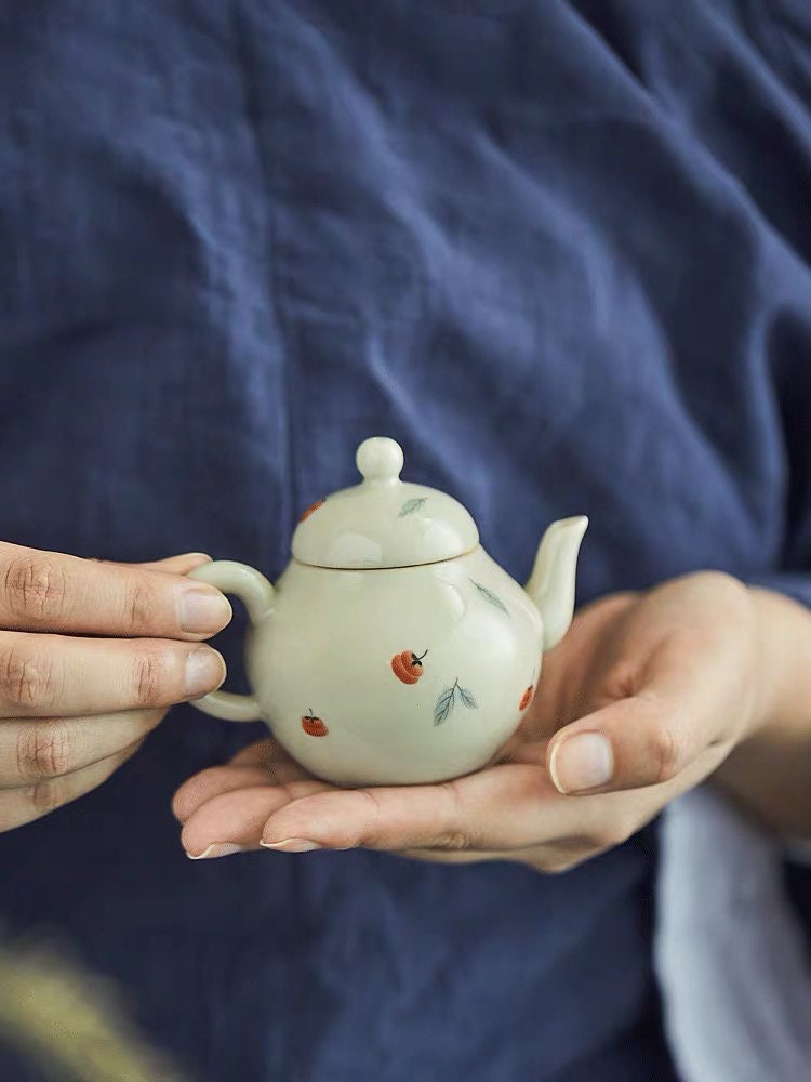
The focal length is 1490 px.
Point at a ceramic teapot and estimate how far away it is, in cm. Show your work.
Position in the image: (395, 634)
Edge pixels: (200, 709), (576, 559)
Apparent size = sqrt((576 - 200)^2 + (709 - 559)^2) = 405 px
Actual size ≈ 9.2 cm
Depth = focal length * actual size / apparent size = 1490 * 9.2 / 405 = 33.8 cm
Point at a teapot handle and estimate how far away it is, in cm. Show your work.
Position in the image: (255, 611)
Edge pixels: (231, 720), (238, 564)
Apparent size = sqrt((238 - 231)^2 + (720 - 564)^2) = 156 px
Actual size ≈ 3.7 cm
Depth = focal length * actual size / apparent size = 1490 * 3.7 / 156 = 35.3 cm
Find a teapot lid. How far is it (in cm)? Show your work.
Position in the image: (384, 518)
Edge pixels: (297, 527), (468, 514)
Apparent size = sqrt((468 - 297)^2 + (527 - 514)^2) = 171 px
Actual size ≈ 4.0 cm
Depth = focal length * actual size / apparent size = 1490 * 4.0 / 171 = 34.9 cm
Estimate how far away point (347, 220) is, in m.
0.40
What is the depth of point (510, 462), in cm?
42.4
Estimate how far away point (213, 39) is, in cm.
39.4
